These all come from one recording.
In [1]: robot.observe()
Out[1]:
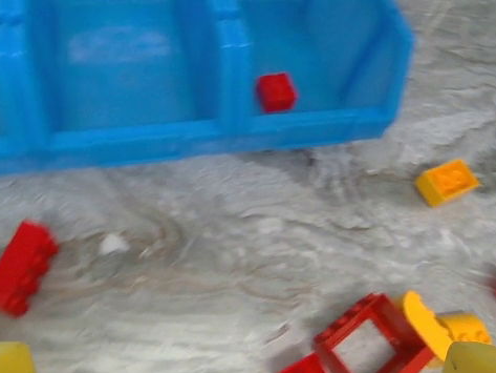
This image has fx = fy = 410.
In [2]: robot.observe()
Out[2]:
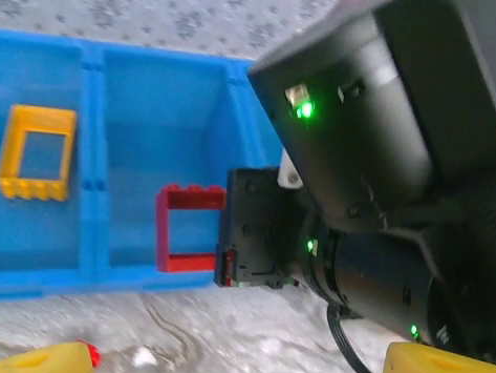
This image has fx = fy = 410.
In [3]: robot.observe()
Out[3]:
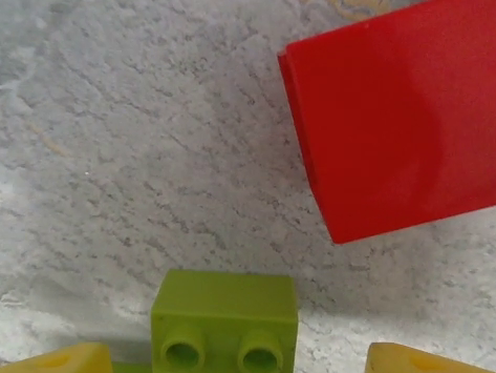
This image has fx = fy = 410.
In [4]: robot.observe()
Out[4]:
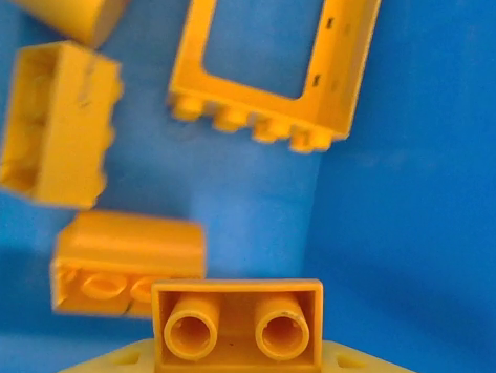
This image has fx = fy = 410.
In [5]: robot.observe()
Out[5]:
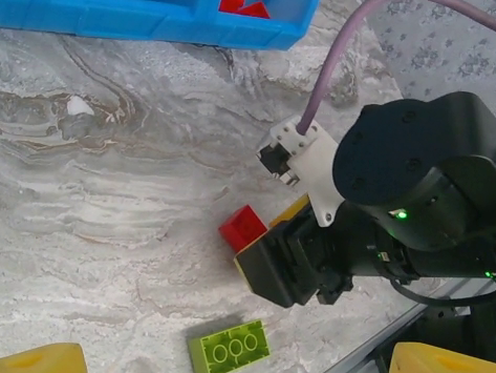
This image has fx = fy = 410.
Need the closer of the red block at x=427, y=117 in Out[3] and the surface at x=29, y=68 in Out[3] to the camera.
red block at x=427, y=117 in Out[3]

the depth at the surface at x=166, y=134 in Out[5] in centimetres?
38.1

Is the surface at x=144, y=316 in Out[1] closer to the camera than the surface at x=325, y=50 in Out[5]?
yes

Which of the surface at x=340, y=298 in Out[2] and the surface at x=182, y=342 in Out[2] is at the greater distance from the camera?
surface at x=182, y=342 in Out[2]

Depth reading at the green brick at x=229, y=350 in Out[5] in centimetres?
31.5

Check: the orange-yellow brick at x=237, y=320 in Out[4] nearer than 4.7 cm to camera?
no

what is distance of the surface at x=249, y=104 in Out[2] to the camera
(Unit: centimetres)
44.8

